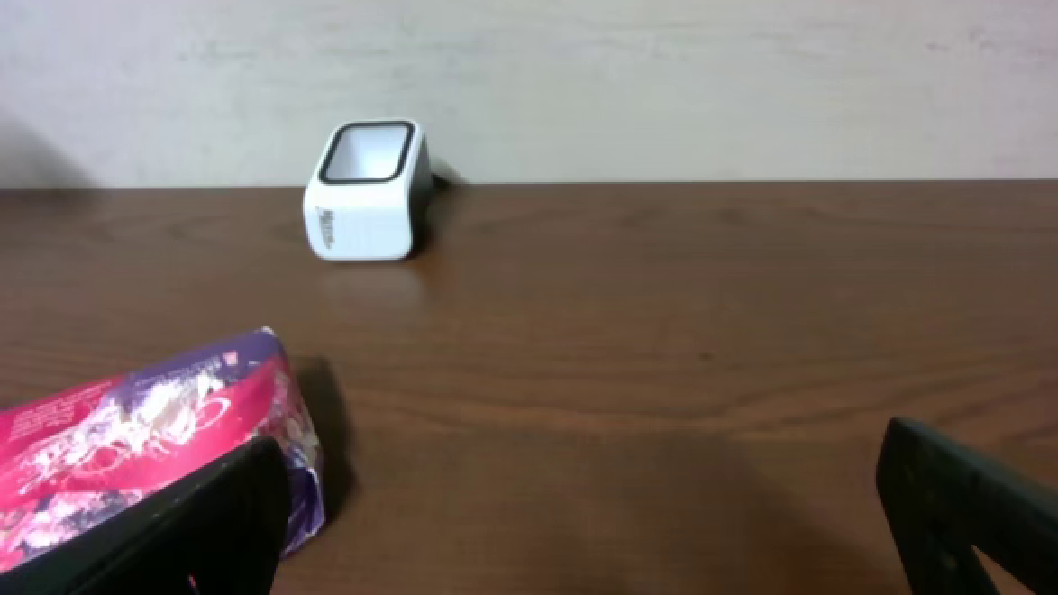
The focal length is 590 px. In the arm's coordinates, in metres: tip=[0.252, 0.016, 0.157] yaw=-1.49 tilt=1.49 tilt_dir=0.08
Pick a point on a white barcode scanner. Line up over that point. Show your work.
White barcode scanner: pixel (370, 186)
Going straight down, the gripper lands: below the image
Error right in the image ≈ -0.168 m
Error up in the image ≈ 0.376 m
Image right, in the arm's axes = (cos(yaw), sin(yaw)) = (cos(-1.49), sin(-1.49)) = (0.081, -0.997)
Image up, in the arm's axes = (-sin(yaw), cos(yaw)) = (0.997, 0.081)
Move = error right × image right + error up × image up = -0.168 × (0.081, -0.997) + 0.376 × (0.997, 0.081) = (0.361, 0.198) m
New position = tip + move = (0.252, 0.016) + (0.361, 0.198) = (0.613, 0.214) m
Distance to move = √(0.361² + 0.198²) = 0.412 m
Lined up to begin with (within 0.02 m)? 0.412 ≥ 0.02, so no
